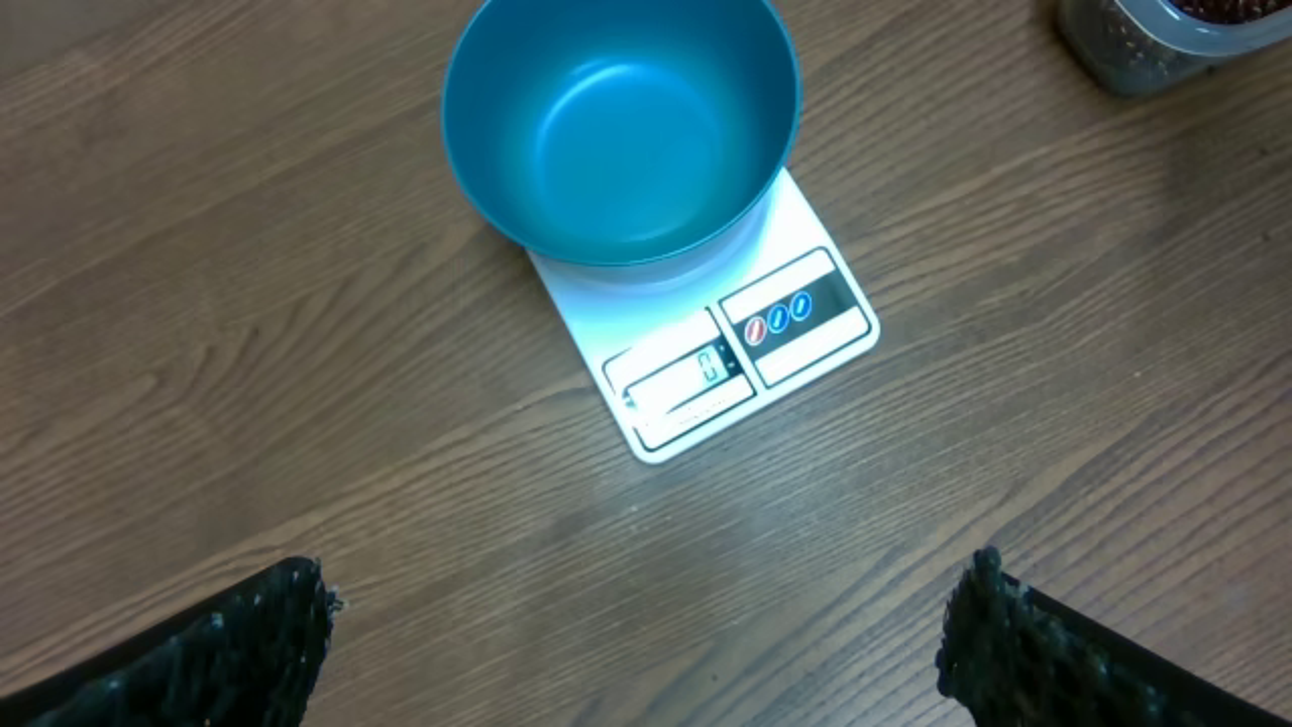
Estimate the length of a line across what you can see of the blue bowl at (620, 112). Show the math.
True span ≈ 16.4 cm
Edges: (443, 132), (794, 132)
Apparent span = 794 − 443 = 351 px
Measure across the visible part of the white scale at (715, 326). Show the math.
True span ≈ 15.0 cm
Edges: (588, 363), (828, 239)
Apparent span = √((828 − 588)² + (363 − 239)²) = 270 px
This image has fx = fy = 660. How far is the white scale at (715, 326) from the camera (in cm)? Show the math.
Depth = focal length × true span ÷ apparent span = 660 × 15.0 ÷ 270 = 36.7 cm
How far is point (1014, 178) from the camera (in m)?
0.387
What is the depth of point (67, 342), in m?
0.410
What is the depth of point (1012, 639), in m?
0.082
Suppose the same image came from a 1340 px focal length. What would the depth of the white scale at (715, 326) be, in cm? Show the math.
Depth = focal length × true span ÷ apparent span = 1340 × 15.0 ÷ 270 = 74.4 cm
